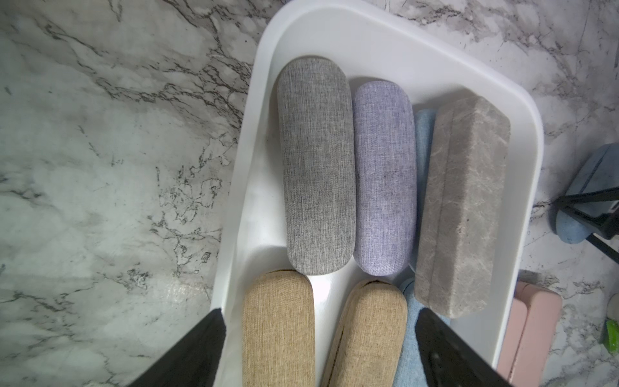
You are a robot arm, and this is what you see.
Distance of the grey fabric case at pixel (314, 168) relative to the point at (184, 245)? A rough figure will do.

approximately 5 inches

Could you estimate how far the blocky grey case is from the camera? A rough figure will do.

approximately 6 inches

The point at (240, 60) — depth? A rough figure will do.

approximately 7 inches

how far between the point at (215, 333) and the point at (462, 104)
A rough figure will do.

approximately 8 inches

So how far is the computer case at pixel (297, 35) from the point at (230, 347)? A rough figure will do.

I can't see the computer case here.

